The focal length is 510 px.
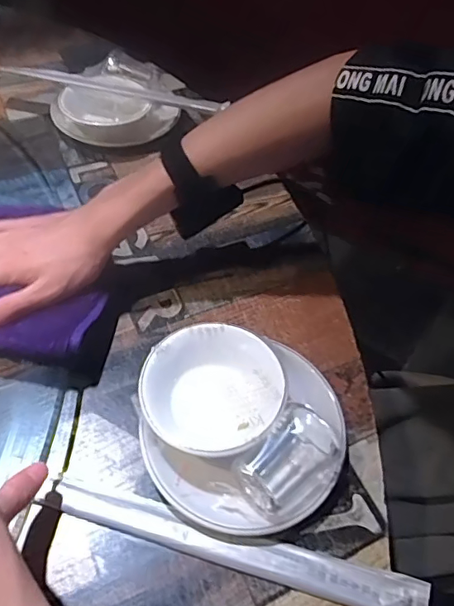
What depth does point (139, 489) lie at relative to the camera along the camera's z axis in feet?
1.29

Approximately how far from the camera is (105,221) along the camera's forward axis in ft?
1.42

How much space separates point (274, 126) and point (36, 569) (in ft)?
1.21

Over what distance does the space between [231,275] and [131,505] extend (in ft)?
0.79

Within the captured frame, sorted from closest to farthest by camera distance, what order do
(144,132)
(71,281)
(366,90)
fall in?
(366,90)
(71,281)
(144,132)

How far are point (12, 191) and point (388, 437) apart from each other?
1.677 feet

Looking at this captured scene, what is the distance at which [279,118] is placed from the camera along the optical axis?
40.0 cm

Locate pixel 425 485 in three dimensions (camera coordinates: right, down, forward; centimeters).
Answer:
(21.1, 19.3, 55.5)

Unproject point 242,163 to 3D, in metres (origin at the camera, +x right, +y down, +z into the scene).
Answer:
(0.013, -0.117, 0.421)

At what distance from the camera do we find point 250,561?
0.37m

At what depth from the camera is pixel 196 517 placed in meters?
0.37

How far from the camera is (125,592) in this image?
0.36 m

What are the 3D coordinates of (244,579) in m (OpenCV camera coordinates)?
(0.012, 0.193, 0.368)

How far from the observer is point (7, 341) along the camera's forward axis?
41.0 cm

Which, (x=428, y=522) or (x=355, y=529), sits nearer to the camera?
(x=355, y=529)

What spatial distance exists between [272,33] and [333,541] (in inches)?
44.33

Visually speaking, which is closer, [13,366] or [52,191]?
[13,366]

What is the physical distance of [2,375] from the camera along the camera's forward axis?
0.44 metres

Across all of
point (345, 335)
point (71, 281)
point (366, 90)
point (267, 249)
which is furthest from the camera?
point (267, 249)

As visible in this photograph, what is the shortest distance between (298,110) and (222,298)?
198 millimetres

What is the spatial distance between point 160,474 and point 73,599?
0.10m

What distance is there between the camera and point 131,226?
441mm

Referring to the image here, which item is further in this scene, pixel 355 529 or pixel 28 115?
pixel 28 115
